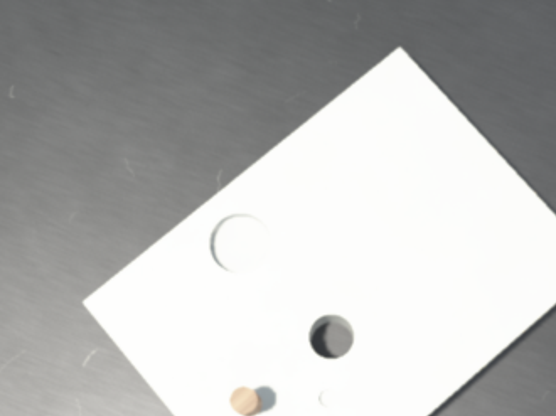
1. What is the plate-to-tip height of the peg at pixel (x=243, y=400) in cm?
2.9 centimeters
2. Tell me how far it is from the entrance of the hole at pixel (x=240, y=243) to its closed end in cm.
0.9 centimeters
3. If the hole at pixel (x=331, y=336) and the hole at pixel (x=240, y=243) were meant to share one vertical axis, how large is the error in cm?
6.7 centimeters
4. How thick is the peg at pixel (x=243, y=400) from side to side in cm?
1.3 centimeters
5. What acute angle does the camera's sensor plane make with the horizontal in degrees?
15 degrees
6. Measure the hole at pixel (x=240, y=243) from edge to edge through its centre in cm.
3.2 centimeters
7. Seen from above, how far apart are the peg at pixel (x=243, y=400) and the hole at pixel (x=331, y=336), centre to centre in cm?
5.3 centimeters
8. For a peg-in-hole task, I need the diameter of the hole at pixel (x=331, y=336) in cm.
2.3 centimeters
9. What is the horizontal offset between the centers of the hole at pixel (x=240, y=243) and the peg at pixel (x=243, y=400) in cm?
8.2 centimeters
